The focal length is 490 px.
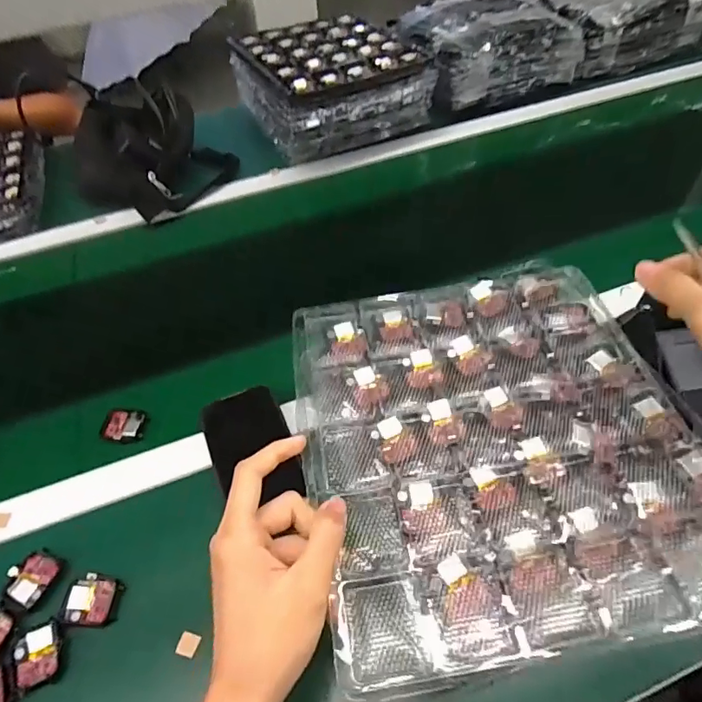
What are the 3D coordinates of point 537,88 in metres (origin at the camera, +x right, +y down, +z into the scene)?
(0.344, -0.484, 0.914)

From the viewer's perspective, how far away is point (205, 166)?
804 mm

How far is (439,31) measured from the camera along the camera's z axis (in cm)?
90.0

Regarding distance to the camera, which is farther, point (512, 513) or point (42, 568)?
point (42, 568)

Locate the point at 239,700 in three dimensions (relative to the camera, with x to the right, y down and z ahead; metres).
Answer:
(-0.062, 0.196, 0.276)

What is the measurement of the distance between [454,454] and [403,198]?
2.175 ft

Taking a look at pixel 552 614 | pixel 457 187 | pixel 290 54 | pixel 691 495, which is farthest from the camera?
pixel 457 187

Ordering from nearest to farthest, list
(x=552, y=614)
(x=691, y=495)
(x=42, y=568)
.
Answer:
(x=552, y=614) < (x=691, y=495) < (x=42, y=568)

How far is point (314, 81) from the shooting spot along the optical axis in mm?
754

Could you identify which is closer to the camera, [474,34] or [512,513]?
[512,513]

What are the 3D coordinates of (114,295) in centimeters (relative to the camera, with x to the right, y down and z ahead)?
(-34.5, -8.0, 71.6)

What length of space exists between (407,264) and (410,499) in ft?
2.190

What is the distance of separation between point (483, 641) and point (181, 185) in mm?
747

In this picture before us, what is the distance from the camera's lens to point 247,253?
33.57 inches

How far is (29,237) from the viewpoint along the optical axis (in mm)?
739

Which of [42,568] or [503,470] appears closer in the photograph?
[503,470]

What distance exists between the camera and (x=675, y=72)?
1045mm

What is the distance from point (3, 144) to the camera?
82.8cm

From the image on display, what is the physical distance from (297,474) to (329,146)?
0.635 m

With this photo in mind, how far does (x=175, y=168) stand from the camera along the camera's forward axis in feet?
2.571

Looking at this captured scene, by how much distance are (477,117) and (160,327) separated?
0.673 m

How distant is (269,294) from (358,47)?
0.442 metres

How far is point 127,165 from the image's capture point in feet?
2.370
